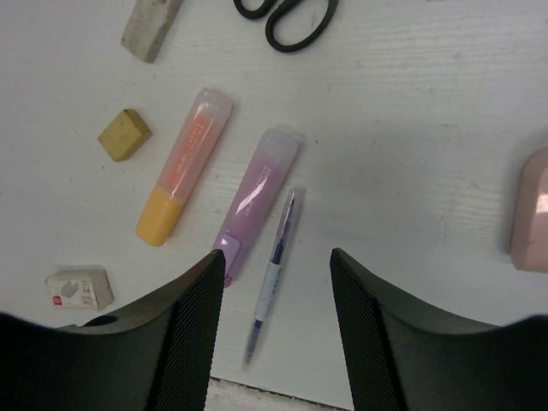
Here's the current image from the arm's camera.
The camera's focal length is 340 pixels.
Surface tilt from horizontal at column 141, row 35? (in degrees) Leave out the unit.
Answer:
4
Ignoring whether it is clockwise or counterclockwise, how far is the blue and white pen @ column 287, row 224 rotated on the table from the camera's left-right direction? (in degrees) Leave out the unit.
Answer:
75
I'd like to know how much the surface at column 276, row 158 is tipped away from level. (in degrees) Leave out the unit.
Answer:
18
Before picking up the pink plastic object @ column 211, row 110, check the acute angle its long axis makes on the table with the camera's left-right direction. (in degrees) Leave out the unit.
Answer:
61
